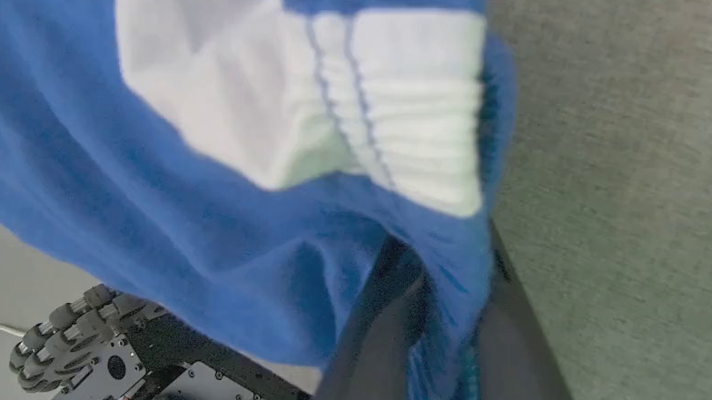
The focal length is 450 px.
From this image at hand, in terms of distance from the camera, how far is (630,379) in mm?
119

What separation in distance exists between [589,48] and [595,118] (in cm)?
1.8

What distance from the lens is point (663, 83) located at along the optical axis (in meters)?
0.09

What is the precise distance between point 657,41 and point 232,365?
0.47m

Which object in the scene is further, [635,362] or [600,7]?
[635,362]

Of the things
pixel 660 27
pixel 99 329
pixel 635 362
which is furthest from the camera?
pixel 99 329

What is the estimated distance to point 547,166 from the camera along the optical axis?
0.370 ft

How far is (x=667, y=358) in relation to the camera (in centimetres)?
11.3

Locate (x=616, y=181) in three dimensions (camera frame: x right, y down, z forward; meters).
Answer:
(0.066, -0.004, 0.106)

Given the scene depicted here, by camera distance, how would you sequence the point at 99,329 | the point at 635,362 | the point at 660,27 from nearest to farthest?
the point at 660,27 < the point at 635,362 < the point at 99,329

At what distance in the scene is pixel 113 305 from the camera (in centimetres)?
49.3

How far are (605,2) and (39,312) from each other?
0.89m

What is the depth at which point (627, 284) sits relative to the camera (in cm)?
11.2

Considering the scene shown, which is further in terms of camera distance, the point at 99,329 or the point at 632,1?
the point at 99,329

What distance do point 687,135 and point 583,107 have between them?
26 mm

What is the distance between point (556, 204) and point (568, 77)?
0.03 metres

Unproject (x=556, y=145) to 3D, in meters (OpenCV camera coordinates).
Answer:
(0.052, -0.014, 0.110)

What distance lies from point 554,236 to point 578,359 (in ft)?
0.12

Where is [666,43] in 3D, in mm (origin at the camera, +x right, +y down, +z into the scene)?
(73, -37, 92)

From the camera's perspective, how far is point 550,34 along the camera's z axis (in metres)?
0.10

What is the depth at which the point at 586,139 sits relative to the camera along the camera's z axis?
106 mm

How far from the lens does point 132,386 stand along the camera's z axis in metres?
0.48
